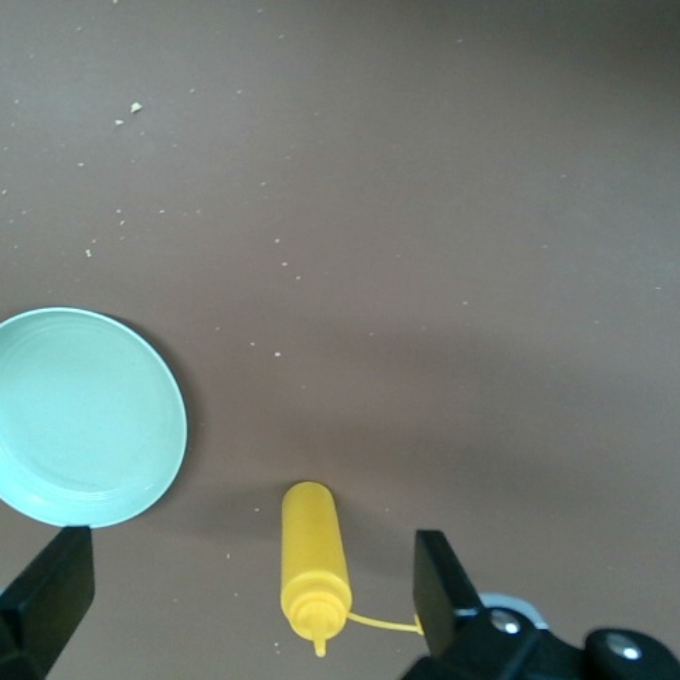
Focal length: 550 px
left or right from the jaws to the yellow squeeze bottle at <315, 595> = right
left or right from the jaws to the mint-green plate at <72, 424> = left
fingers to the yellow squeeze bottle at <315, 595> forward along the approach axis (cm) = 18
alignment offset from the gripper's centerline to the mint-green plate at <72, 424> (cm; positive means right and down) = [-18, 5]
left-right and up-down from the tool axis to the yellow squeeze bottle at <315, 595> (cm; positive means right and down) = [3, 13]
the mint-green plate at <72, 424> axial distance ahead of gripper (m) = 0.32
